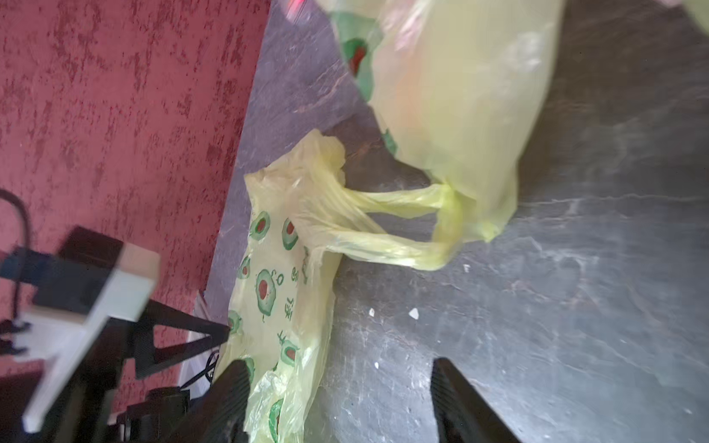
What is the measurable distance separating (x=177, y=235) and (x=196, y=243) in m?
0.045

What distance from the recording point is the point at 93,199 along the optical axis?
501mm

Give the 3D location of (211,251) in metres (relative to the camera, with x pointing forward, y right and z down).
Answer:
(0.673, -0.346, 0.066)

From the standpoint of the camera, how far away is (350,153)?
336 millimetres

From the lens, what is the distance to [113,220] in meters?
0.530

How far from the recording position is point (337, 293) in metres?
0.324

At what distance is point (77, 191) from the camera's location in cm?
48.5

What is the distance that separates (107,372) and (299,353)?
16.5 centimetres

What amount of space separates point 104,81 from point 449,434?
0.670 meters

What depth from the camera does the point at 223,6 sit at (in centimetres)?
56.1

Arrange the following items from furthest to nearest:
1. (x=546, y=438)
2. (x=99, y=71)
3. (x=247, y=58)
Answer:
(x=247, y=58) > (x=99, y=71) > (x=546, y=438)

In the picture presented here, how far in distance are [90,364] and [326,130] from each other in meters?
0.312

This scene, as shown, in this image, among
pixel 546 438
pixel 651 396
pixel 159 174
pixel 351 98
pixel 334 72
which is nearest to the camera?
pixel 651 396

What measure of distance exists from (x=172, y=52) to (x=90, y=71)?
137 millimetres

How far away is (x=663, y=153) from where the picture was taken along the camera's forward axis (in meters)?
0.161

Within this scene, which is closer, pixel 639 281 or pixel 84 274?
pixel 84 274

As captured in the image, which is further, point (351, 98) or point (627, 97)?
point (351, 98)

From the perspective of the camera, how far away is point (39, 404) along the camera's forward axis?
0.144m

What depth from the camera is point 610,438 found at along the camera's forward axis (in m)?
0.163

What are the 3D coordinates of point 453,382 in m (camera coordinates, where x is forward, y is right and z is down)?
(0.086, 0.028, 0.043)

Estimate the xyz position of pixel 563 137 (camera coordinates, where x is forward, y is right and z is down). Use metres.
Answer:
(0.192, 0.132, -0.050)

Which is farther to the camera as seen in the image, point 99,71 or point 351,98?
point 99,71

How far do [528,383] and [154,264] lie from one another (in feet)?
0.771
